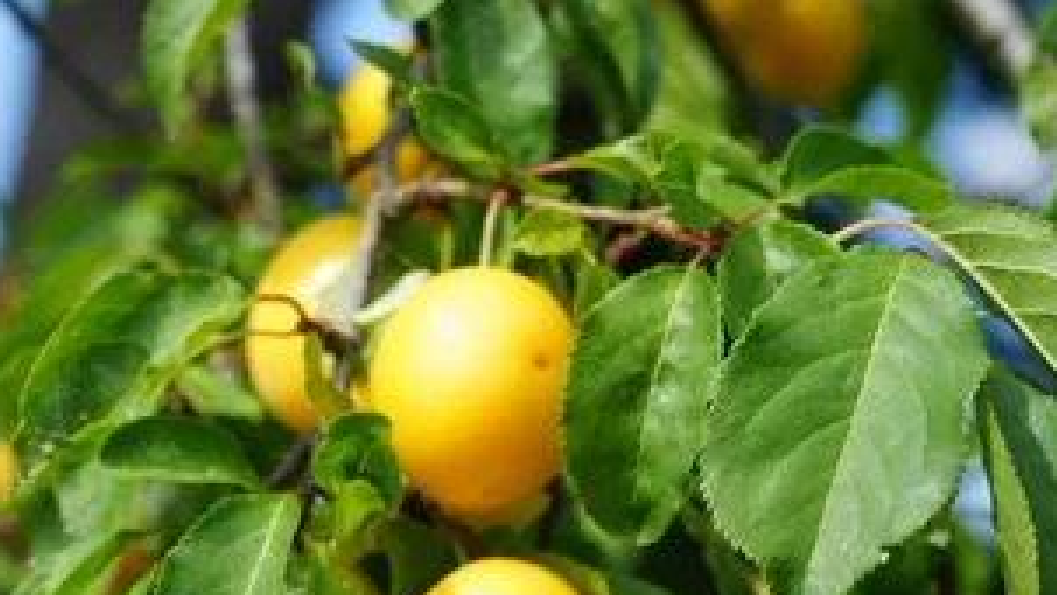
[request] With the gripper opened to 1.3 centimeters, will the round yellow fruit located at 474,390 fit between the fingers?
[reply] no
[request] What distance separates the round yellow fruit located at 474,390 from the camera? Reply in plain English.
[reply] Maybe 37.4 centimeters.
